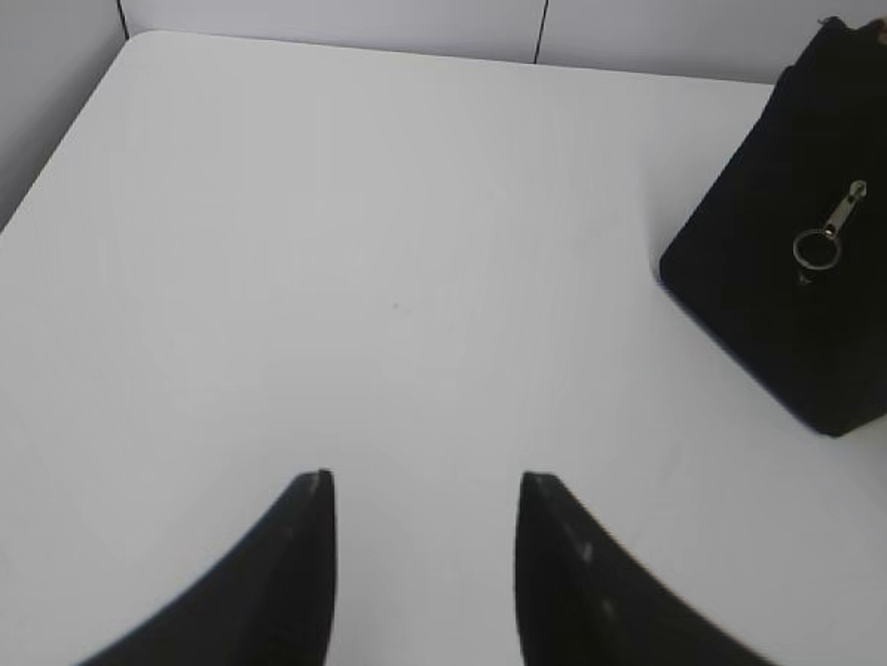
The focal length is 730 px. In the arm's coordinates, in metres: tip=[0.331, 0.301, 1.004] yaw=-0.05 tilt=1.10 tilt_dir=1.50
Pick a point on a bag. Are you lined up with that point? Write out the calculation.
Bag: at (783, 251)
Where the gripper would land if lowered straight down: below the image
Error right in the image ≈ 0.214 m
Error up in the image ≈ 0.260 m
Image right, in the arm's axes = (cos(yaw), sin(yaw)) = (cos(-0.05), sin(-0.05)) = (0.999, -0.050)
Image up, in the arm's axes = (-sin(yaw), cos(yaw)) = (0.050, 0.999)
Move = error right × image right + error up × image up = 0.214 × (0.999, -0.050) + 0.260 × (0.050, 0.999) = (0.227, 0.249) m
Goal = tip + move = (0.331, 0.301) + (0.227, 0.249) = (0.558, 0.550) m
Length of the move = √(0.227² + 0.249²) = 0.337 m
Lined up (within 0.02 m)? 0.337 ≥ 0.02, so no
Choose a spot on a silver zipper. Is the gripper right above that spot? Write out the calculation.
Silver zipper: at (825, 238)
Where the gripper would land if lowered straight down: below the image
Error right in the image ≈ 0.227 m
Error up in the image ≈ 0.252 m
Image right, in the arm's axes = (cos(yaw), sin(yaw)) = (cos(-0.05), sin(-0.05)) = (0.999, -0.050)
Image up, in the arm's axes = (-sin(yaw), cos(yaw)) = (0.050, 0.999)
Move = error right × image right + error up × image up = 0.227 × (0.999, -0.050) + 0.252 × (0.050, 0.999) = (0.239, 0.240) m
Goal = tip + move = (0.331, 0.301) + (0.239, 0.240) = (0.570, 0.541) m
Length of the move = √(0.239² + 0.240²) = 0.339 m
Lined up (within 0.02 m)? 0.339 ≥ 0.02, so no
